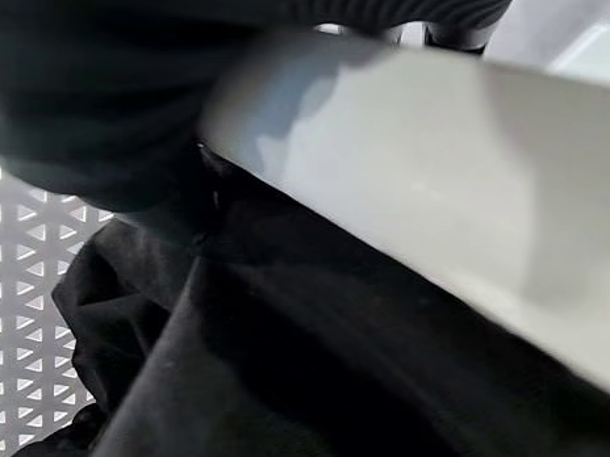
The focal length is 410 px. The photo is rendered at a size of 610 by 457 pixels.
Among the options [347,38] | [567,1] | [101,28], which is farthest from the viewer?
[567,1]

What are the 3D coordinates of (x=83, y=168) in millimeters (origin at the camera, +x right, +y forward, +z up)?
(-36, 71, 10)

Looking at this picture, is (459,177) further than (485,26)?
No

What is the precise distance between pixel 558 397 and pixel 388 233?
1.50 inches

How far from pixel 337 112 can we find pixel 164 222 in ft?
0.14

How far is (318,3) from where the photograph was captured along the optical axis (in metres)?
0.07

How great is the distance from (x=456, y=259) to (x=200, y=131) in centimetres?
5.3

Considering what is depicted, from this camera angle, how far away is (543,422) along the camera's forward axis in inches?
2.52

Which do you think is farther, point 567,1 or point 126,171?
point 567,1

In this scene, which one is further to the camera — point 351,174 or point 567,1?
point 567,1

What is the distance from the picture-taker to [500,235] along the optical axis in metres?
0.06

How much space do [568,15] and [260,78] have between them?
0.44 metres

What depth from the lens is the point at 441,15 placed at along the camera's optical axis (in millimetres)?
80

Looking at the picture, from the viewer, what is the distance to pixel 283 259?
90mm

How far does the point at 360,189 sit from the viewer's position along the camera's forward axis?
72 mm

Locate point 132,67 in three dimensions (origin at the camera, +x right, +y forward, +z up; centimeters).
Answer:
(-2.3, 5.7, 2.1)

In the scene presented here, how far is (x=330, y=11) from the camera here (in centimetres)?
7.4

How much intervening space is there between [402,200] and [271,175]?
28mm

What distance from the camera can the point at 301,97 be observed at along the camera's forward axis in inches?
3.01

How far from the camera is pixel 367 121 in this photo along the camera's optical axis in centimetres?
7.0

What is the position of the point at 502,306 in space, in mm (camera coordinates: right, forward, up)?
(30, 60, -12)

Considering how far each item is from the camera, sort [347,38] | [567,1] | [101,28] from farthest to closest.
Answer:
[567,1] > [347,38] > [101,28]
